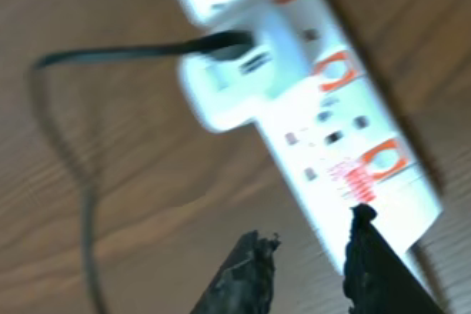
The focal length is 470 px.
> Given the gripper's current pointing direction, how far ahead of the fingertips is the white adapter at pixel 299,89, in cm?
15.9 cm
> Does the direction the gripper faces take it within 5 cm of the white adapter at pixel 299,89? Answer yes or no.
Yes
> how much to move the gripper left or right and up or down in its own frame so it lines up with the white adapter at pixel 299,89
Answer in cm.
0.2 cm to the right; 3.0 cm down
